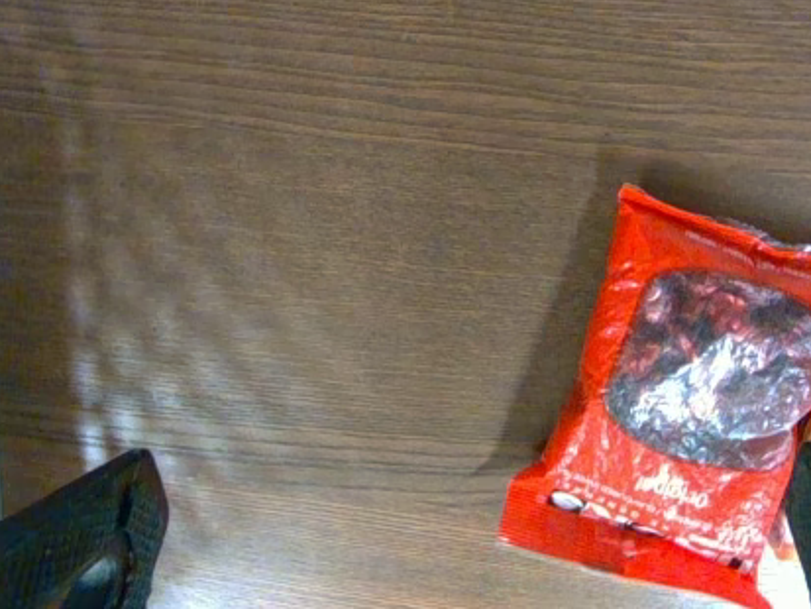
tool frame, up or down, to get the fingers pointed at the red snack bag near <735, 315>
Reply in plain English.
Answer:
In the tool frame, the vertical direction toward the red snack bag near <735, 315> is down.
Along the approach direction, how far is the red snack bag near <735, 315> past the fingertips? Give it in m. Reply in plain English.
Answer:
In the gripper's forward direction, the gap from the tips to the red snack bag near <735, 315> measures 0.141m.
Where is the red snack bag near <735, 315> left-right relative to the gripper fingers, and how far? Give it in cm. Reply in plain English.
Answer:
I need to move sideways to line up with the red snack bag near <735, 315>, and the move is 9.9cm right.
